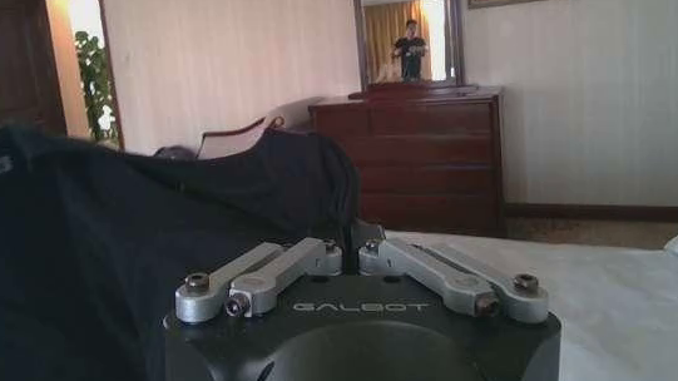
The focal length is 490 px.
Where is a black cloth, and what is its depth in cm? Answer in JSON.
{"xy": [410, 57], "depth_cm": 333.3}
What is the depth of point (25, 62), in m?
4.605
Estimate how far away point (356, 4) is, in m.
3.396
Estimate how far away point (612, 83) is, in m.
2.926
